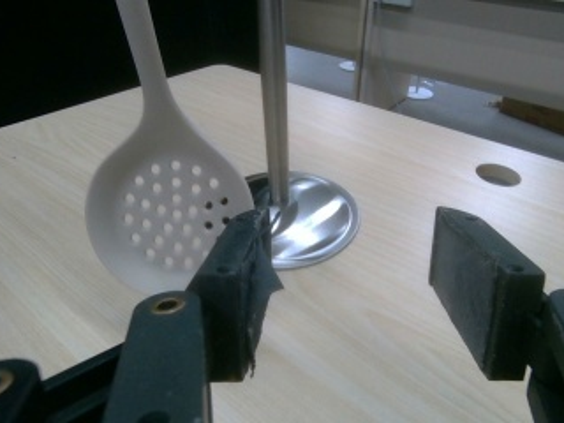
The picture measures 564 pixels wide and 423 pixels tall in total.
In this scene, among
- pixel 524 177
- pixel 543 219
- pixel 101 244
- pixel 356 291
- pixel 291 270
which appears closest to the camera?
pixel 101 244

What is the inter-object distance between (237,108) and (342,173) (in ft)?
0.742

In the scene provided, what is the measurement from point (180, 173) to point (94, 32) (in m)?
1.030

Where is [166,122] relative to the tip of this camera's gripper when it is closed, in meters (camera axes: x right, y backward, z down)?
(-0.083, -0.110, -0.056)

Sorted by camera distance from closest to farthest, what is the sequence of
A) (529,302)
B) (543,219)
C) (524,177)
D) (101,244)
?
1. (529,302)
2. (101,244)
3. (543,219)
4. (524,177)

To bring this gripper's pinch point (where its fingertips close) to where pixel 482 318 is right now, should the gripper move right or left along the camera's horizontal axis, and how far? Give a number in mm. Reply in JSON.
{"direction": "right", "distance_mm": 21}

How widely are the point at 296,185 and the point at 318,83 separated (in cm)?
193.4

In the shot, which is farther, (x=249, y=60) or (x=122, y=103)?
(x=249, y=60)

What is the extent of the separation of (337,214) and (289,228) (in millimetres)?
48

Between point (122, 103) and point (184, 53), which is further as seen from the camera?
point (184, 53)

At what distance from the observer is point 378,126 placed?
1.692 ft

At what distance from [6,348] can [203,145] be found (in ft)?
0.620

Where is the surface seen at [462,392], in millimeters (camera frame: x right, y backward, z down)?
(110, -224, 111)

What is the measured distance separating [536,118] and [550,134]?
0.123 metres

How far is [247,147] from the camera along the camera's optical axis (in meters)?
0.475

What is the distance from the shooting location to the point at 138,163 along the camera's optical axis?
9.37 inches

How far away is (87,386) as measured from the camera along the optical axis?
0.064 m

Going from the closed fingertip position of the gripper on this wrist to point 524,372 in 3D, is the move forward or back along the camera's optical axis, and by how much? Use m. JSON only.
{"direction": "back", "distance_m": 0.040}

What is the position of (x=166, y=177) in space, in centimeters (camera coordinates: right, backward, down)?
(-7.0, -24.1, -2.1)

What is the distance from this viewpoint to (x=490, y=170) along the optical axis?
42.1 centimetres

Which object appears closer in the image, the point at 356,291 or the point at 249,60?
the point at 356,291

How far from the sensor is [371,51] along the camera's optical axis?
1648 millimetres

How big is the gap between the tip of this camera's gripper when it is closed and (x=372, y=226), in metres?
0.247

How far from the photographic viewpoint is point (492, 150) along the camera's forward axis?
457mm

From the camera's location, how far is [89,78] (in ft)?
3.594

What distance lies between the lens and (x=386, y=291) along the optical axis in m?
0.287

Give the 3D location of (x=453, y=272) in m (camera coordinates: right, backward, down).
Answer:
(0.041, -0.087, 0.014)
